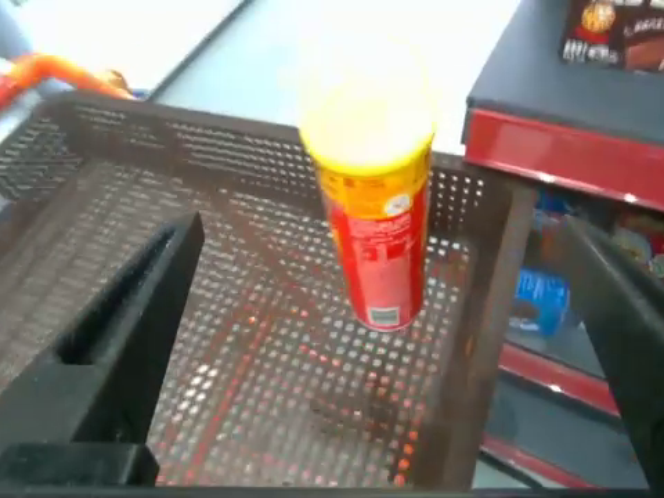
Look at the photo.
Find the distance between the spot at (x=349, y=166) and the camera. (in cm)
22.1 cm

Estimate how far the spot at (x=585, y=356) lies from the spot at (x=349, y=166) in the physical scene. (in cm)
56.6 cm

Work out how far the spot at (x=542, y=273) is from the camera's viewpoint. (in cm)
60.7 cm

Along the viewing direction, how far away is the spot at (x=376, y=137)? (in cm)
22.4 cm

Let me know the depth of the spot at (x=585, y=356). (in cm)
62.3 cm

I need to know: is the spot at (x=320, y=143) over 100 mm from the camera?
yes

